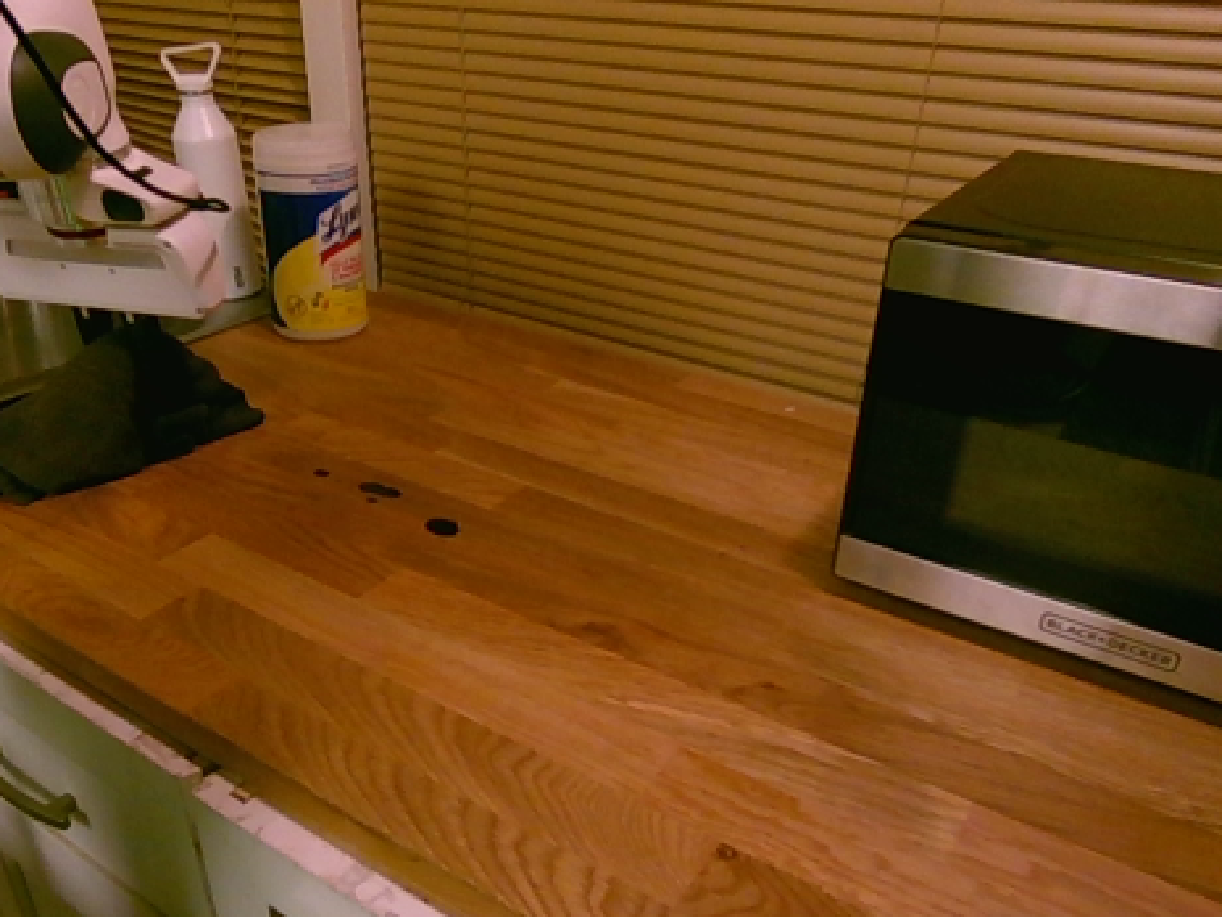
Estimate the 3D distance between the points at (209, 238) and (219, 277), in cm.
3.0
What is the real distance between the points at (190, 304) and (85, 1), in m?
0.212
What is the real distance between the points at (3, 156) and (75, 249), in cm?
15.8
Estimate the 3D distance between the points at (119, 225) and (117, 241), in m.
0.026
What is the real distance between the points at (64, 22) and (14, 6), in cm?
3.8
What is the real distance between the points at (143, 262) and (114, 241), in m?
0.025
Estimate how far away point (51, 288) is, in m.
0.832
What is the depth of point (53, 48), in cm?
64.6
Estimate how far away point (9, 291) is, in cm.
84.6
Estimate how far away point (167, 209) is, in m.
0.755
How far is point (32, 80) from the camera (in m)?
0.632
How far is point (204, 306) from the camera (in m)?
0.800
